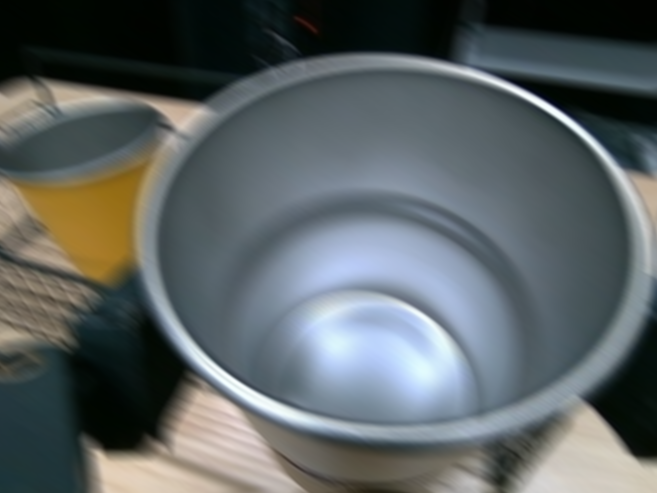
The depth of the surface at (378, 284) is 128 millimetres.
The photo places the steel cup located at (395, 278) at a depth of 126 millimetres.
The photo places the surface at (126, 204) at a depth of 224 millimetres.
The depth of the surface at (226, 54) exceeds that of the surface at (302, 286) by 1365 millimetres.
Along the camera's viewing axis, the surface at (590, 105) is 1833 millimetres out.
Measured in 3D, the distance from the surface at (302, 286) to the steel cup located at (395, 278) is 26 millimetres.
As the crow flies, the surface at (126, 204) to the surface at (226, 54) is 1425 millimetres.
